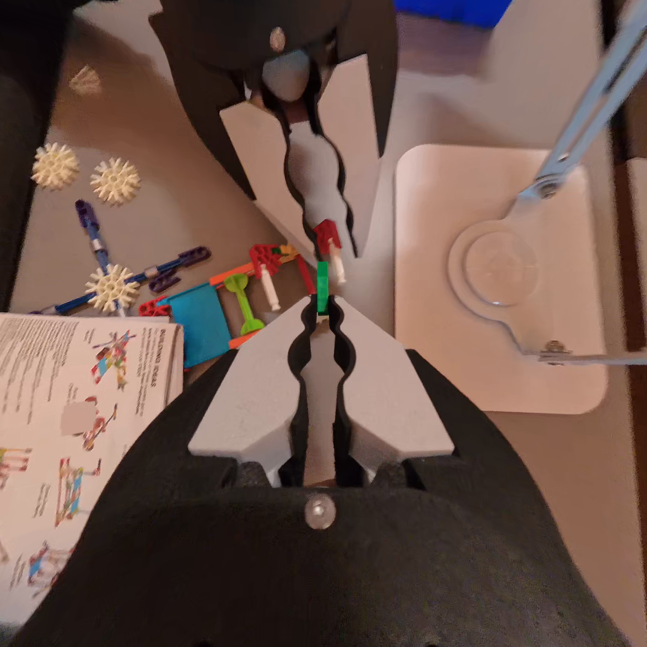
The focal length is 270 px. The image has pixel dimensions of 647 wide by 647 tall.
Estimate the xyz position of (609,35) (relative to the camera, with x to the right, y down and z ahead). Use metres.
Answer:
(0.281, -0.284, 0.267)

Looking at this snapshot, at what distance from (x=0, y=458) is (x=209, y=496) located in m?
0.246

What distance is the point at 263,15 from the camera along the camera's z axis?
102 millimetres

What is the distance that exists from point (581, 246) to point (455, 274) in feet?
0.375

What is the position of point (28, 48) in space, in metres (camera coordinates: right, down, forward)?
(-0.249, -0.233, 0.229)

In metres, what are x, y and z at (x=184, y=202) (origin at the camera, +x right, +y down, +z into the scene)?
(-0.119, -0.104, 0.233)

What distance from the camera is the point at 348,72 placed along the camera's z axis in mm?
117

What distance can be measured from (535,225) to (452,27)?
21.3 centimetres

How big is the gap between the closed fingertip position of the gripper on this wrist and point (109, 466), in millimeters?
184

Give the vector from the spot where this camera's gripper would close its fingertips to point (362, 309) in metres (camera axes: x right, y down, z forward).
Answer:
(0.031, 0.003, 0.072)

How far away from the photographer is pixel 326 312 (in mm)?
142

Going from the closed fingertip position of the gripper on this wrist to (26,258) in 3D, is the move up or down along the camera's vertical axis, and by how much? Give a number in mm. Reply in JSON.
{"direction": "up", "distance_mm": 38}

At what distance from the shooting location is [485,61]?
0.258 m

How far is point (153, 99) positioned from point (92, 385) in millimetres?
251

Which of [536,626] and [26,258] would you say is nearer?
[536,626]

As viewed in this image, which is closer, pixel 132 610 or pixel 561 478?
pixel 132 610

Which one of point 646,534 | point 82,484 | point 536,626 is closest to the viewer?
point 536,626

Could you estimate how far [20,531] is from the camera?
0.178 metres

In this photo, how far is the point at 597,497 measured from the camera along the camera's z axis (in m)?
0.207

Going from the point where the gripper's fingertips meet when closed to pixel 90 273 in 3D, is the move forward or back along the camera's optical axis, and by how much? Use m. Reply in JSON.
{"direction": "forward", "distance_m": 0.071}

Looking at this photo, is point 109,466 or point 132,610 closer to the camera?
point 132,610

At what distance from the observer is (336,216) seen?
23.5 centimetres

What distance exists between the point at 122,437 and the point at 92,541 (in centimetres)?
16.9

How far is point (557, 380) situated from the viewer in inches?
8.50

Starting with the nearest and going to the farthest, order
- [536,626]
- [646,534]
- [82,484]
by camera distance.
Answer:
[536,626] → [82,484] → [646,534]

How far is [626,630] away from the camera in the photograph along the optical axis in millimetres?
196

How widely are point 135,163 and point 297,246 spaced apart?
182 mm
